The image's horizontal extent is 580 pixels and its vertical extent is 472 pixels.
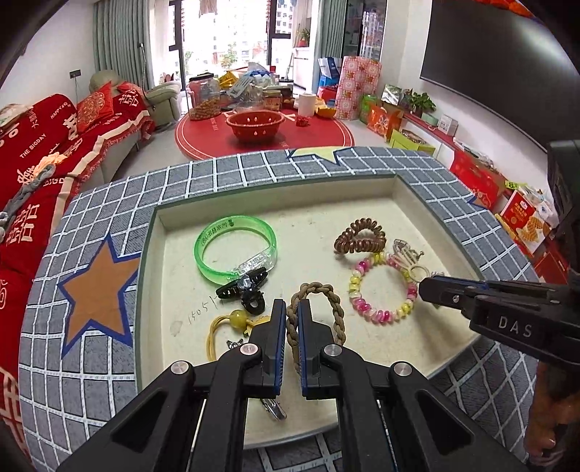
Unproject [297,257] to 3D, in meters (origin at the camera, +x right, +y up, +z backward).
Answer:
(0.005, -0.008, -0.203)

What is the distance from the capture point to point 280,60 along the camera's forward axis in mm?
3320

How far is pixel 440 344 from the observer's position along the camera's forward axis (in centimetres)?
15.0

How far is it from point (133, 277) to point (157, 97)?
7.475 feet

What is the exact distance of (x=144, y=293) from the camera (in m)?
0.143

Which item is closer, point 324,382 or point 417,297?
point 324,382

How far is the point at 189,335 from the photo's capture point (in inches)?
5.91

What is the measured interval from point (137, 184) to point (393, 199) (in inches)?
15.17

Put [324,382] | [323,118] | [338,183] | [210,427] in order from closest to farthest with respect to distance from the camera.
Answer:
[210,427] → [324,382] → [338,183] → [323,118]

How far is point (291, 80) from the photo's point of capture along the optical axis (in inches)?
43.49

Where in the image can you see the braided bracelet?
(319, 309)

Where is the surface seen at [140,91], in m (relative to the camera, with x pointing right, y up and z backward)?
(-1.408, 1.452, -1.324)

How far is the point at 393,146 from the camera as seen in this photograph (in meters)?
1.709

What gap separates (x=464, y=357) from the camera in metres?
0.140

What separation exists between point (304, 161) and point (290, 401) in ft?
1.037

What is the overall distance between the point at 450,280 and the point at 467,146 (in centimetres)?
195.8

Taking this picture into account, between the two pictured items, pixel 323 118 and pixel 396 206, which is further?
pixel 323 118

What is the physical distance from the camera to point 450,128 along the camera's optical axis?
1415 mm
